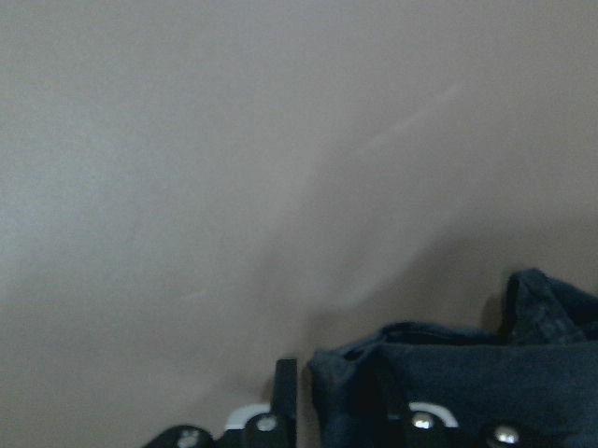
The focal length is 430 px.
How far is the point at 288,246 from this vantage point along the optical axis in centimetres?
16.4

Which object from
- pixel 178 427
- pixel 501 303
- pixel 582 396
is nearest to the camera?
pixel 178 427

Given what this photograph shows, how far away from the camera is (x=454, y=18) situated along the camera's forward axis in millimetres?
183

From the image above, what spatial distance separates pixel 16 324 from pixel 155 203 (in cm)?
6.0

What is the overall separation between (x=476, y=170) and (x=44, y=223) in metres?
0.165

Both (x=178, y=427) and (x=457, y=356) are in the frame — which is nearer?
(x=178, y=427)

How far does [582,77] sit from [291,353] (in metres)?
0.178

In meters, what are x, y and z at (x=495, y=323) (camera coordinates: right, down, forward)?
(0.082, 0.040, 0.181)

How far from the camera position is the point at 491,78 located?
186mm

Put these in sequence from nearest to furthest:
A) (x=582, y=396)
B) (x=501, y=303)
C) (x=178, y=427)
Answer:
(x=178, y=427) < (x=582, y=396) < (x=501, y=303)

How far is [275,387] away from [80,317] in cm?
7.1

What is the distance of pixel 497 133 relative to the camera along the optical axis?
185mm

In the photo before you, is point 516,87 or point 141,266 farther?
point 516,87

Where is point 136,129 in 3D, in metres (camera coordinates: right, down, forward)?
(-0.057, -0.034, 0.154)

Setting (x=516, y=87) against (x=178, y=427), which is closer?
(x=178, y=427)

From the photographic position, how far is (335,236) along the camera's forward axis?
0.168m

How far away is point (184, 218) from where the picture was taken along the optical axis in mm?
156

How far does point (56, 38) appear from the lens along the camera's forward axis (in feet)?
0.491

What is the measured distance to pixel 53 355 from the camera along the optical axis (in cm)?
14.6

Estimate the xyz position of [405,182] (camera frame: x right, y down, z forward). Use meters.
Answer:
(0.042, -0.018, 0.174)

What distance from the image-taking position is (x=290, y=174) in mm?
165

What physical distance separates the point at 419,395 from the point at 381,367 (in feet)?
0.052

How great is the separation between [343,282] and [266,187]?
0.154 ft
